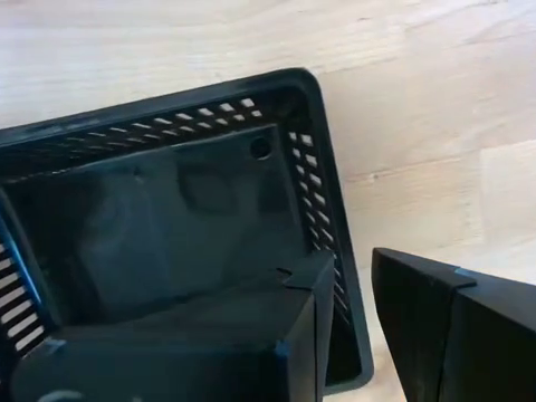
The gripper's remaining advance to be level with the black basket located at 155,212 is 5.7 cm.
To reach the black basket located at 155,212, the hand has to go left.
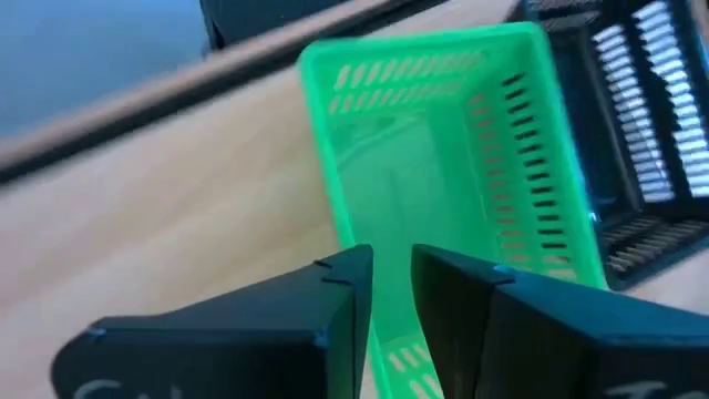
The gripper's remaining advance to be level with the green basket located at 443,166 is 12.2 cm.
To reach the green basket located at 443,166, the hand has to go right.
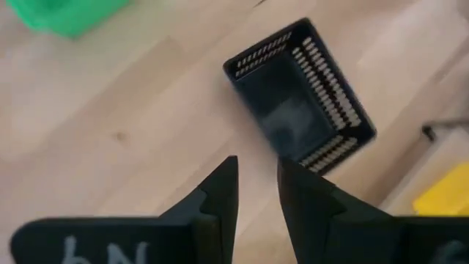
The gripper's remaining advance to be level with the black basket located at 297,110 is 20.6 cm.
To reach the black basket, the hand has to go right.
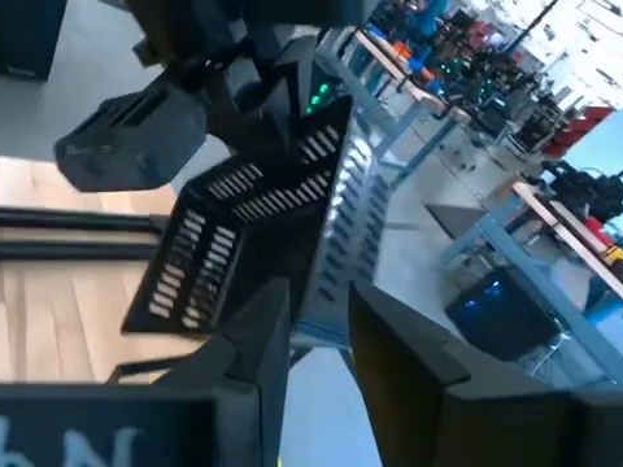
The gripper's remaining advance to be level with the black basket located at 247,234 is 18.6 cm.
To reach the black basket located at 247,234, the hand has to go left.
